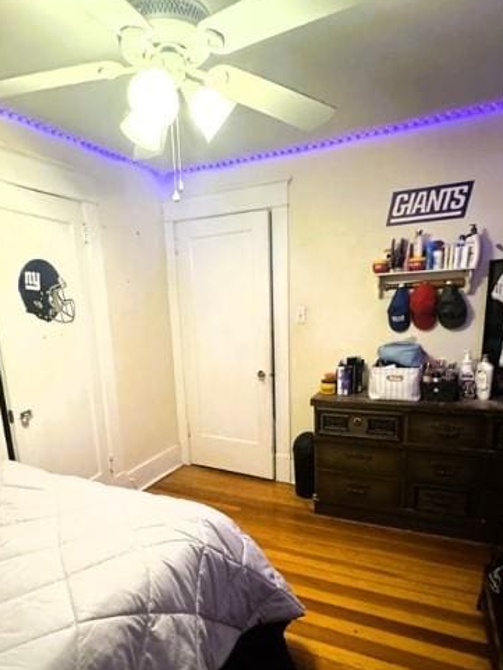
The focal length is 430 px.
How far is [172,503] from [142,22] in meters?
1.45

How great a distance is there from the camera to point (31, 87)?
1.45 meters

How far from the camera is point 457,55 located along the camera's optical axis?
7.02 feet

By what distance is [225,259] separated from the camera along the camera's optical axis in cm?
343

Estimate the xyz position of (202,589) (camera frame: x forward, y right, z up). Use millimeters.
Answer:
(1208, -150, -791)

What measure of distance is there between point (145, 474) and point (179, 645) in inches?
91.9

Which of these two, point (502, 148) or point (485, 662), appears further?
point (502, 148)

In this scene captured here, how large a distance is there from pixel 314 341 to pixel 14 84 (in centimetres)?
232

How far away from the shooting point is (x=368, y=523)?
2694 mm

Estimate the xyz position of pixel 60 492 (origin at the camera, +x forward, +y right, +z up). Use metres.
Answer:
(1.56, -0.75, -0.63)

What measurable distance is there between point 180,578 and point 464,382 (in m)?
2.18

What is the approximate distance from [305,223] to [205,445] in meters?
1.96

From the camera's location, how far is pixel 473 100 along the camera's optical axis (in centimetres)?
265

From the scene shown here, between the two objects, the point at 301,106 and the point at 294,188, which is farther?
the point at 294,188

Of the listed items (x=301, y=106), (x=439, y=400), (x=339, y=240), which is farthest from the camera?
(x=339, y=240)

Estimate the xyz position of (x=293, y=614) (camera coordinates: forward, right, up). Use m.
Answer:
(1.49, 0.16, -1.07)

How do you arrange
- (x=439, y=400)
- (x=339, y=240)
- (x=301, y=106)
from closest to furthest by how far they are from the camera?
(x=301, y=106) < (x=439, y=400) < (x=339, y=240)

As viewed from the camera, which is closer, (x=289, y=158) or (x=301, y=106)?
(x=301, y=106)

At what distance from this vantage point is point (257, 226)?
3324mm

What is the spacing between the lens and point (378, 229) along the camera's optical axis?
3046 mm

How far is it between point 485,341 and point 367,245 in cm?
96

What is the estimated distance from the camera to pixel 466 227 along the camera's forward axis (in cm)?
284

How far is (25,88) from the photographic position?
4.76 feet
